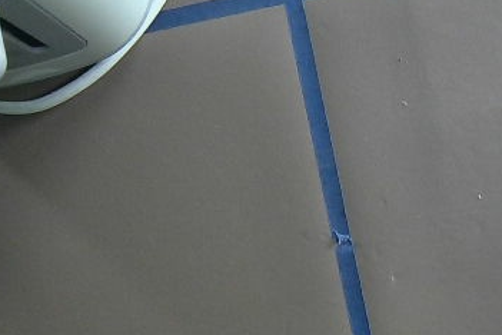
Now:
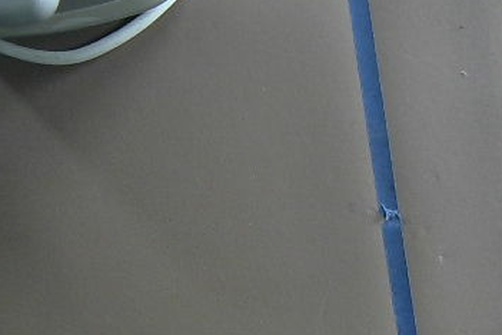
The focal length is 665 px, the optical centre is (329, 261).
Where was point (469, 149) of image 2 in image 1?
[414, 174]
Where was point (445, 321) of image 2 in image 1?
out of view
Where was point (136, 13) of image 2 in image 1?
[92, 63]
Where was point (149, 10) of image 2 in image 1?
[104, 59]
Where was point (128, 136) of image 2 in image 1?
[90, 178]
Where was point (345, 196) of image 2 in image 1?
[299, 224]
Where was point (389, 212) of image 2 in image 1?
[341, 237]
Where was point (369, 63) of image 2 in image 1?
[315, 98]
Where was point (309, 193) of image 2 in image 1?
[265, 223]
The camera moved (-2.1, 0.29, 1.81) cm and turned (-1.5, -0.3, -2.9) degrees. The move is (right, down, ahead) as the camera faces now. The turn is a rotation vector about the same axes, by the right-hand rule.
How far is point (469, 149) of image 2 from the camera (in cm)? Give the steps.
Same point in image 1: (414, 174)
Lens distortion: small
Without the rotation = (414, 174) rotated by (1.5, 0.3, 2.9) degrees = (423, 161)
Shift in x = 423 − 469 = -46 px
Pixels from centre = 423 − 329 = 94 px
Depth = (focal length × move right − pixels from centre × move ahead) ÷ shift = (665 × (-2.1) − 94 × 1.81) ÷ (-46) = (-1396.5 − 170.14) ÷ (-46) = -1566.64 ÷ (-46) = 34.1 cm
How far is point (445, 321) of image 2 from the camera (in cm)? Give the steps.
Same point in image 1: out of view, so can't triangulate
Depth by eye ≈ 34.3 cm
